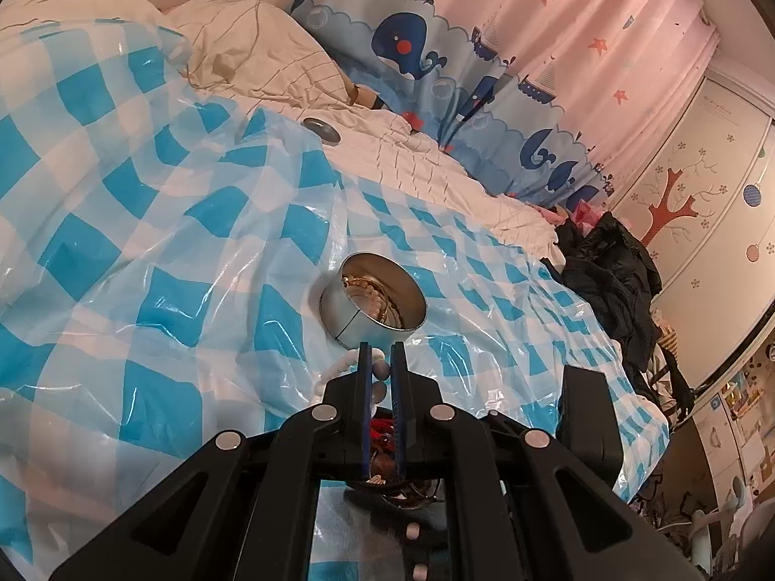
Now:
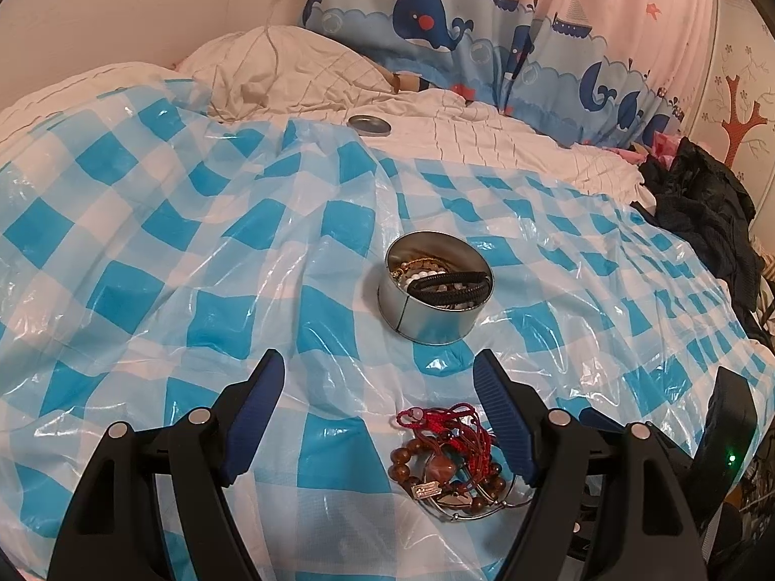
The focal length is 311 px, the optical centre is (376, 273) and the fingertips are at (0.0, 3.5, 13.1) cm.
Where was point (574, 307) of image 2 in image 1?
[485, 343]
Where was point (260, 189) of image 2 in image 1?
[225, 173]
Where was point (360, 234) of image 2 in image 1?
[314, 242]
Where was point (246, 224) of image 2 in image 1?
[209, 207]
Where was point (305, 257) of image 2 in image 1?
[262, 254]
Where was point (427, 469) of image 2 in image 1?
[373, 463]
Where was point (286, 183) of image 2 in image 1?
[251, 175]
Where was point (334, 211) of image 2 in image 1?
[295, 215]
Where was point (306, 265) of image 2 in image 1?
[266, 263]
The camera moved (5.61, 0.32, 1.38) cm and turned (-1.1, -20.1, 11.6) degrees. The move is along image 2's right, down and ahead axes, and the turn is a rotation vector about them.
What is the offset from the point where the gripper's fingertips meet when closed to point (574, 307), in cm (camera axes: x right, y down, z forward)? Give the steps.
Match in image 1: (485, 343)
Lens distortion: too large to triangulate
Depth by eye ≈ 28.3 cm
Right of the camera ≈ 21.3 cm
Down from the camera ≈ 3.6 cm
Offset = (right, down, depth) - fingertips = (21.3, 3.6, 28.3) - (0.0, 3.5, 13.1) = (21.3, 0.1, 15.2) cm
Between the fingers? no
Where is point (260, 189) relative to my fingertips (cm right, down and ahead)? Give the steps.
Match in image 1: (225, 173)
Lens distortion: too large to triangulate
Depth by eye ≈ 31.1 cm
Right of the camera ≈ -12.4 cm
Down from the camera ≈ -9.1 cm
Offset = (right, down, depth) - fingertips = (-12.4, -9.1, 31.1) - (0.0, 3.5, 13.1) = (-12.4, -12.6, 18.0) cm
Between the fingers? no
